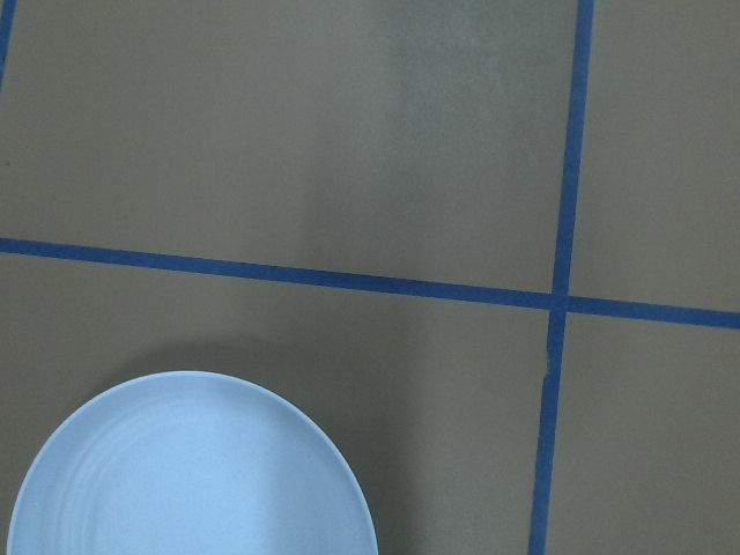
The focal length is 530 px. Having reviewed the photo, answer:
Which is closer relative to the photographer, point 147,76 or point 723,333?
point 723,333

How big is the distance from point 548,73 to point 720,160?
0.12 metres

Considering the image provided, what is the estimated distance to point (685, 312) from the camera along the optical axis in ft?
1.06

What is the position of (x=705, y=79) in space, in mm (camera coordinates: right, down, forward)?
(210, -123, 332)

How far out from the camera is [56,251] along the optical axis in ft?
1.21

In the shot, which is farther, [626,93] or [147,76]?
[147,76]

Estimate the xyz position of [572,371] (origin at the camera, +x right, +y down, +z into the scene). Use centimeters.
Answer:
(12.5, 5.9, 32.9)

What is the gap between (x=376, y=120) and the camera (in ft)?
1.15

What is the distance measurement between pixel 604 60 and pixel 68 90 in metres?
0.36

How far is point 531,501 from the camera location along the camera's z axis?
1.071 feet

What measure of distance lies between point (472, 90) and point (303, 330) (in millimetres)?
190

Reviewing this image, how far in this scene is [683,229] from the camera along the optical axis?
0.33 m

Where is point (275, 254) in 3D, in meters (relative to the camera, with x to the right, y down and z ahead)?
(-0.062, -0.014, 0.353)

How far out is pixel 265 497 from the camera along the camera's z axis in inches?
13.39

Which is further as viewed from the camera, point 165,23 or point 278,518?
point 165,23

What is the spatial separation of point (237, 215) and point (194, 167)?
4.6cm

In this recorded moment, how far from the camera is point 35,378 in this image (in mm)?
365

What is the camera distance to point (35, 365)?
365 millimetres

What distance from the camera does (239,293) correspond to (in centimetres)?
35.4

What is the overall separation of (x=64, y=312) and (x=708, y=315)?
41.7 cm

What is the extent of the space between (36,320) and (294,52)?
255 mm
